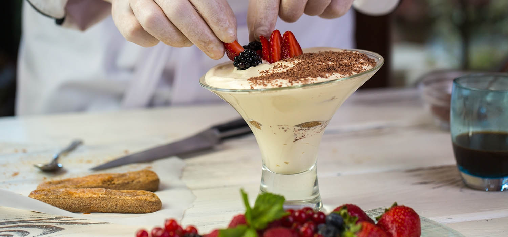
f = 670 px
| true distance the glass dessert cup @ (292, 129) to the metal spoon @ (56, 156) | 0.286 metres |
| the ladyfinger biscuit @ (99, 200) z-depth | 0.575 metres |
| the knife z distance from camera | 0.725 metres |
